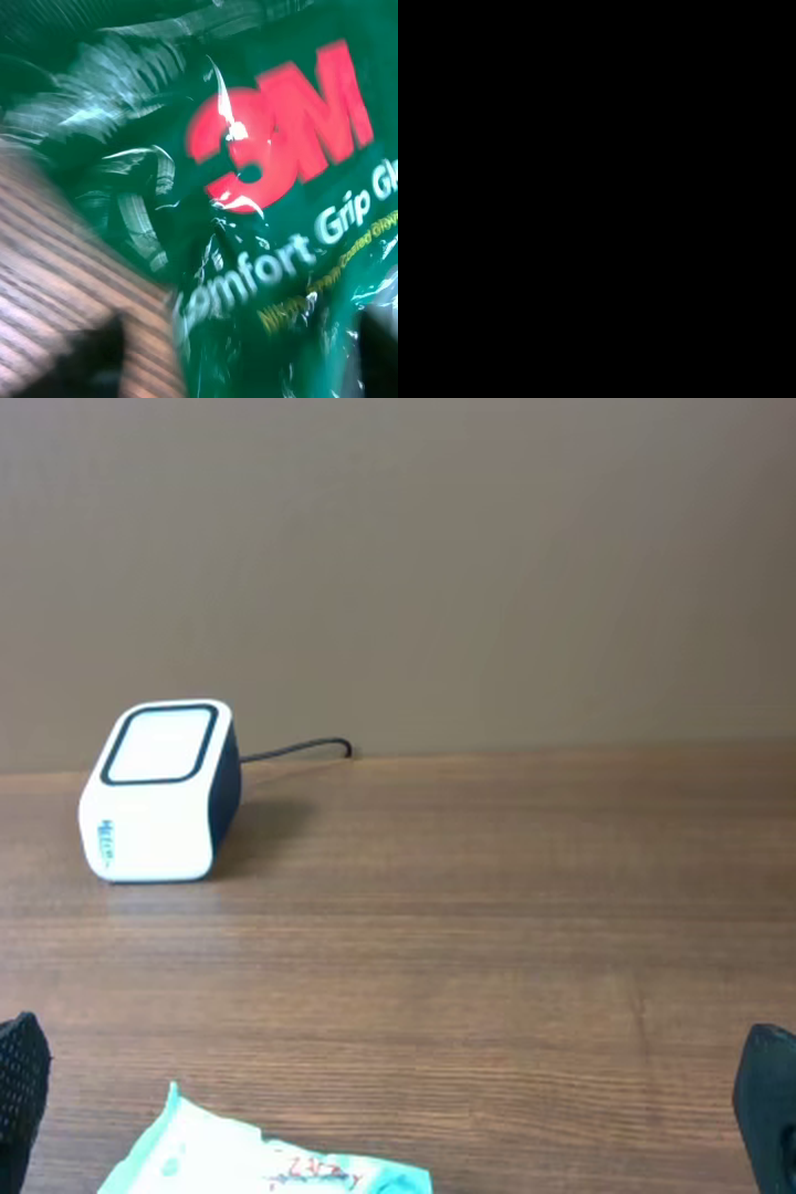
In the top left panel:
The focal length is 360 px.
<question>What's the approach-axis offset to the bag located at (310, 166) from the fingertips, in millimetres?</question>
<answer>roughly 58 millimetres</answer>
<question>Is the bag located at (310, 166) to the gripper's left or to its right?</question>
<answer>right</answer>
